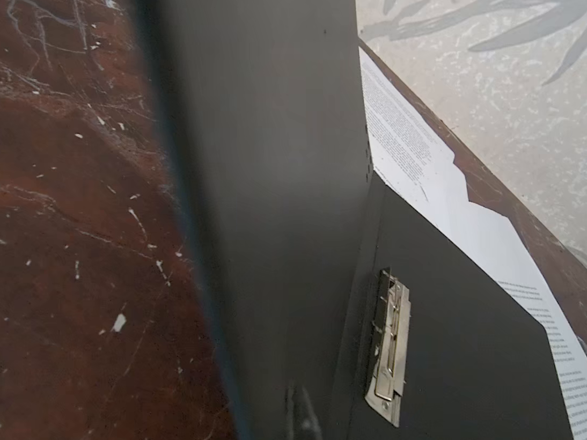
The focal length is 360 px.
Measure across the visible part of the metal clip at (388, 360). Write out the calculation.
Actual size ≈ 9.5 cm
Edges: (382, 415), (397, 279)
Apparent size = sqrt((397 - 382)^2 + (415 - 279)^2) = 137 px
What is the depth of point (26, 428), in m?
0.124
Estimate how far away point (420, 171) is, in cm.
42.4
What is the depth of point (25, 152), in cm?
17.2
